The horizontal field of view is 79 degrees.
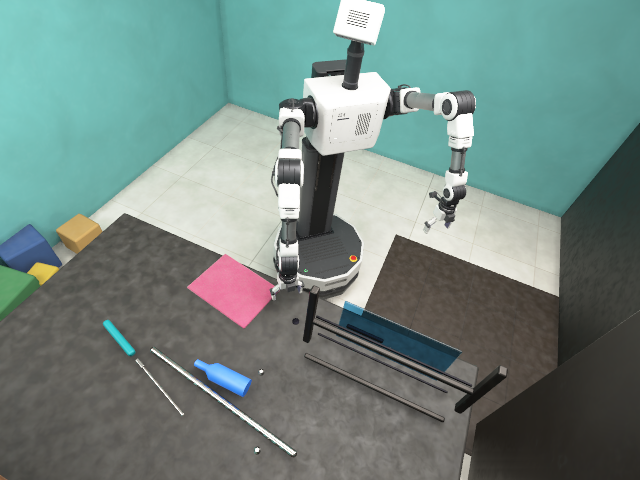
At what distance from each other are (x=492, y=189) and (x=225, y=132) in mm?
2361

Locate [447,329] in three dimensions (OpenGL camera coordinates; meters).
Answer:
(0.784, -0.550, -2.379)

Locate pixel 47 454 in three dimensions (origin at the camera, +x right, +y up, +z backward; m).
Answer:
(-0.803, -0.632, -1.140)

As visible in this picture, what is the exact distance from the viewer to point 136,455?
116.0 cm

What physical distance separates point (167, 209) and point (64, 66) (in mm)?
1040

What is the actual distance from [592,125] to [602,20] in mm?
659

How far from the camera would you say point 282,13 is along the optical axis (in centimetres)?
294.9

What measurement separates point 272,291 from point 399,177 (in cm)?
212.6

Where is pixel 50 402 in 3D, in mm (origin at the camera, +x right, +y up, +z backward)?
(-857, -517, -1230)

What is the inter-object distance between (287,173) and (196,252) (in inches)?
25.96

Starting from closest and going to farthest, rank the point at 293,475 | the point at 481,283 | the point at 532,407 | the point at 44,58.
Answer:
the point at 293,475 < the point at 532,407 < the point at 44,58 < the point at 481,283

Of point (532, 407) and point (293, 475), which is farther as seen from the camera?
point (532, 407)

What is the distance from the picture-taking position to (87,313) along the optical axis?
143.6cm

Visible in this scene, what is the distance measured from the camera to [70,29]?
2.070 metres

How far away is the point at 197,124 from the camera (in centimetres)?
343.1

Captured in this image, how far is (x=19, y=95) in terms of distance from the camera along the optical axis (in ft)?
6.416

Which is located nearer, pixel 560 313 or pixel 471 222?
pixel 560 313

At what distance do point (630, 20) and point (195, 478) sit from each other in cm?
304.0

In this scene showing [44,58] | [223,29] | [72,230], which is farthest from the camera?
[223,29]

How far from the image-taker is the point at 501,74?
2.620 metres

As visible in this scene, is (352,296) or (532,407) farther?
(352,296)

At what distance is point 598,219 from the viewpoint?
251.2cm

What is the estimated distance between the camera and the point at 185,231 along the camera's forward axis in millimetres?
2682
